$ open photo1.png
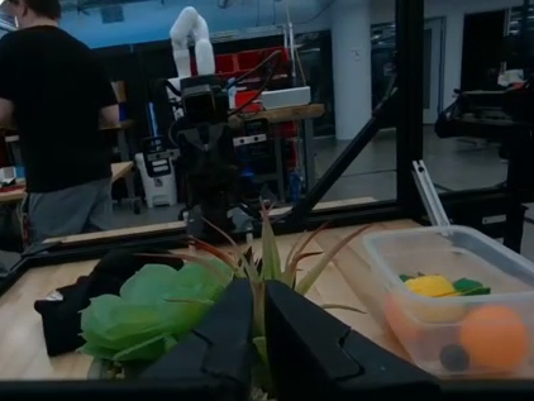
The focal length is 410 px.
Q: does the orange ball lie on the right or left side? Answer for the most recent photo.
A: Right.
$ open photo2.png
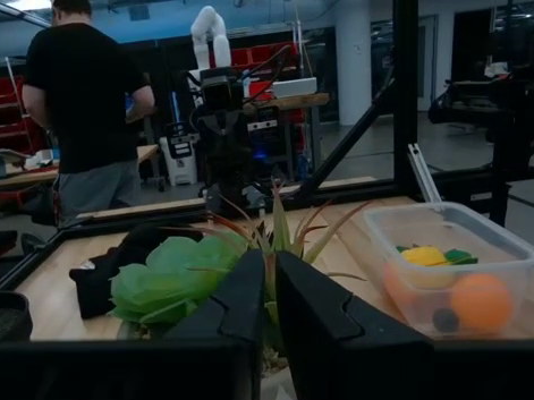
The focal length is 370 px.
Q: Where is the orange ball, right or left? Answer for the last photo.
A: Right.
